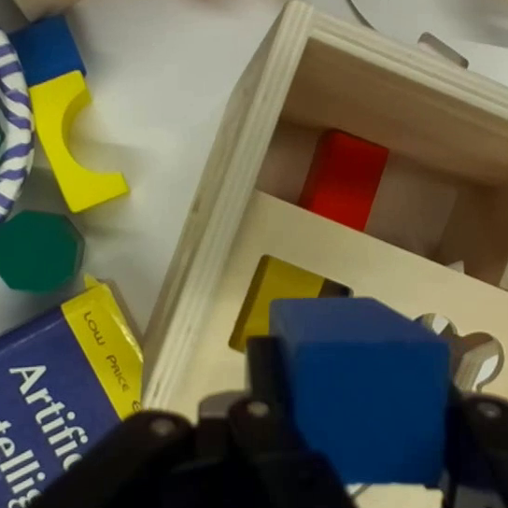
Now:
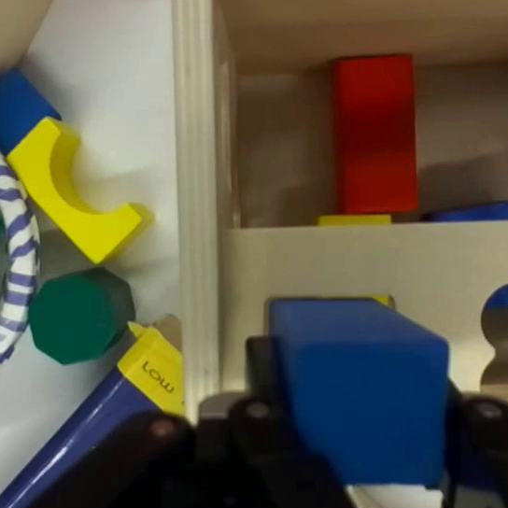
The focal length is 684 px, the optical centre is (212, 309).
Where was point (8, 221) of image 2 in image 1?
[9, 145]
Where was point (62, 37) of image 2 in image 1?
[108, 8]
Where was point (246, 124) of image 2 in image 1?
hidden
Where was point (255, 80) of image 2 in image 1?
hidden
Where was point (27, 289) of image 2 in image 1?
[3, 210]
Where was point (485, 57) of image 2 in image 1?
[433, 174]
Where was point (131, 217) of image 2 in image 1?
[116, 182]
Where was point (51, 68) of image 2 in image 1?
[89, 29]
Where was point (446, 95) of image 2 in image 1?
[394, 190]
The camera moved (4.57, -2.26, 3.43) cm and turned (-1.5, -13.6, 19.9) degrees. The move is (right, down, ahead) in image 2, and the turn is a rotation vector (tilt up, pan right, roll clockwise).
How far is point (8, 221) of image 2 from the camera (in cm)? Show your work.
Same point in image 1: (9, 145)
Lens distortion: small
Without the rotation = (9, 145) rotated by (1.5, 13.6, -19.9) degrees = (129, 183)
Parallax in x = 129 - 8 = 121 px
Pixels from centre = 129 - 212 = -83 px
Depth = (focal length · move right - pixels from centre · move ahead) / parallax = (684 · 4.57 - (-83) · 3.43) / 121 = (3125.88 - (-284.69)) / 121 = 3410.57 / 121 = 28.2 cm
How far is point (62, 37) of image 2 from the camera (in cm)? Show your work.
Same point in image 1: (108, 8)
Lens distortion: small
Without the rotation = (108, 8) rotated by (1.5, 13.6, -19.9) degrees = (170, 20)
Parallax in x = 170 - 62 = 108 px
Pixels from centre = 170 - 212 = -42 px
Depth = (focal length · move right - pixels from centre · move ahead) / parallax = (684 · 4.57 - (-42) · 3.43) / 108 = (3125.88 - (-144.06)) / 108 = 3269.94 / 108 = 30.3 cm
